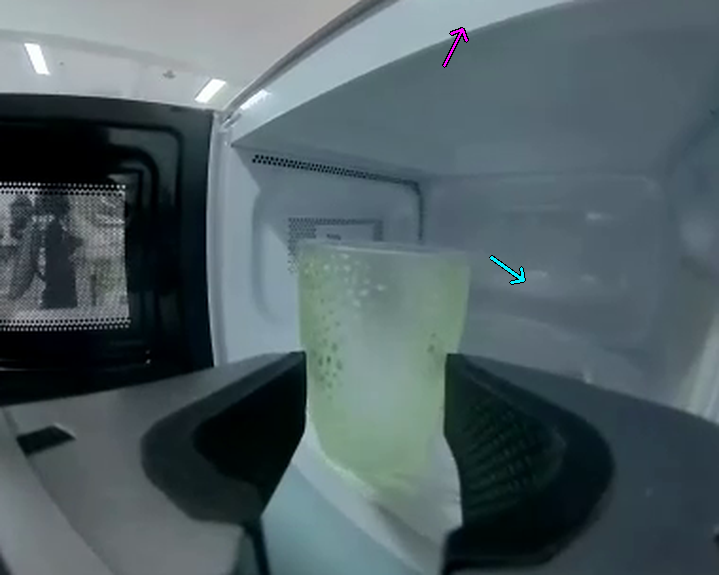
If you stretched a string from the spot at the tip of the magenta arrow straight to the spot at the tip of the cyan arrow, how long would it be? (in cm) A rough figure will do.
Approx. 31 cm.
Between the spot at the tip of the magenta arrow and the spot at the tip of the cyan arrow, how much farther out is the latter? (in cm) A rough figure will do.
Approx. 25 cm.
